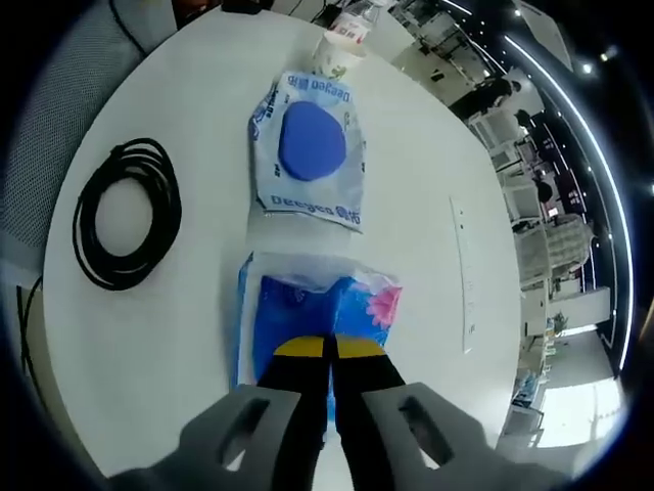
more distant: pixel (198, 223) or pixel (491, 163)	pixel (491, 163)
depth at pixel (266, 204) (millimeters)	165
Euclidean pixel (437, 301)–pixel (419, 213) (millimeters)	132
